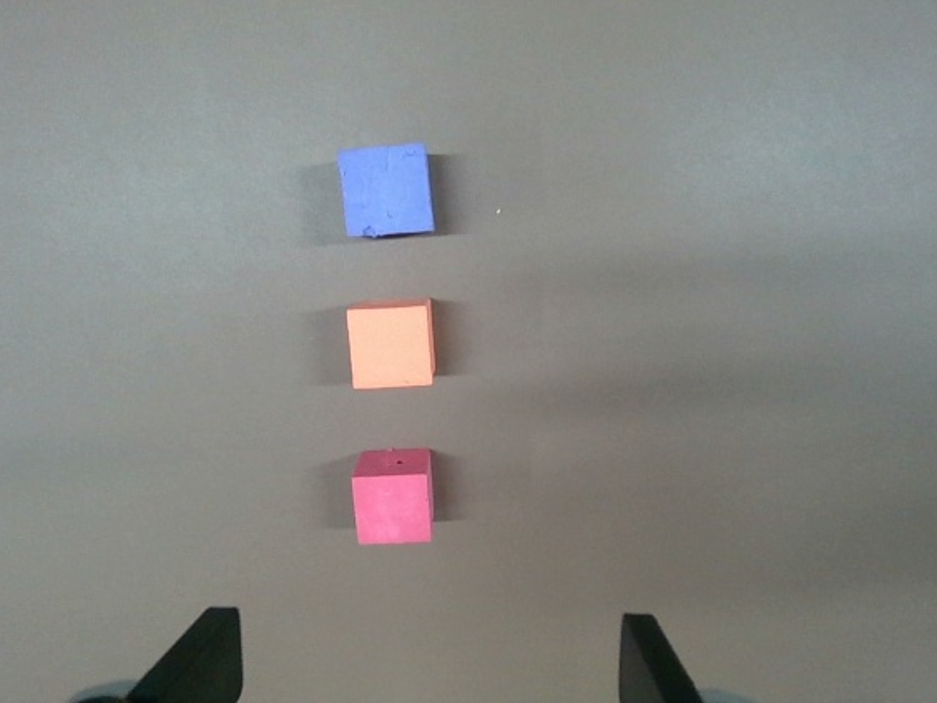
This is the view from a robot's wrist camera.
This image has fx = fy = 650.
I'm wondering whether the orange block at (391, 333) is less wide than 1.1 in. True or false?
False.
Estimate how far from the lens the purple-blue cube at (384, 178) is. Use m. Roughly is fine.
About 0.45 m.
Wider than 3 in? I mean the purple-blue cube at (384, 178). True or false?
False.
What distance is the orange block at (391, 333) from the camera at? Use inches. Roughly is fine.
About 19 in.
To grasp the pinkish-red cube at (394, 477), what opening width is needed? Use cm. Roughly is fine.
About 6 cm.
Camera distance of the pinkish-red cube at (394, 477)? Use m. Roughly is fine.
About 0.51 m.
